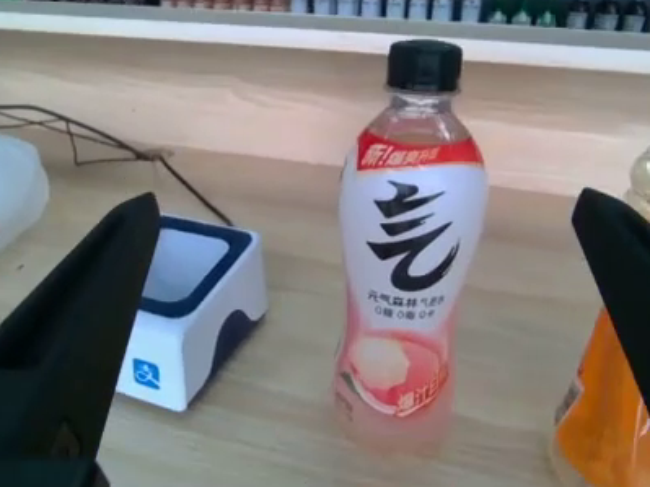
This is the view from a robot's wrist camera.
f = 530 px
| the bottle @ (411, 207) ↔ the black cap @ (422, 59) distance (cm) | 5.7 |
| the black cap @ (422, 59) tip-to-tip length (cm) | 2.8 |
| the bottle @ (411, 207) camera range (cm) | 20.9 |
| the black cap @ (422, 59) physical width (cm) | 2.0 |
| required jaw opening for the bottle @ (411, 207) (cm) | 5.6 |
